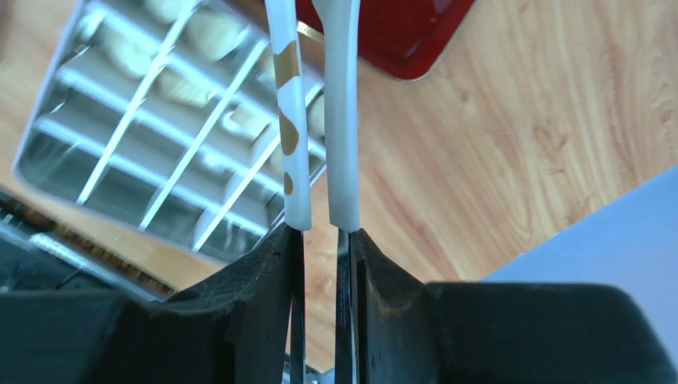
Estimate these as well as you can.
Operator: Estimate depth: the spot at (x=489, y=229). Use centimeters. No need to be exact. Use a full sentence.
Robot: The spot at (x=489, y=229) is at a depth of 43 cm.
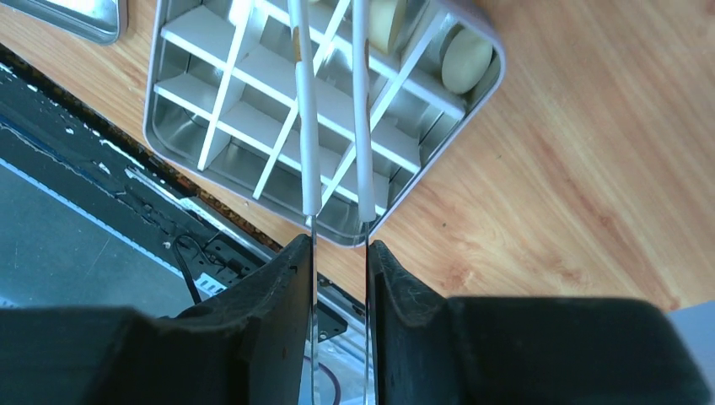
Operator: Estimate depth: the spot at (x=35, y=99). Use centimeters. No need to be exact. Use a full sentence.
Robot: The spot at (x=35, y=99) is at a depth of 32 cm.
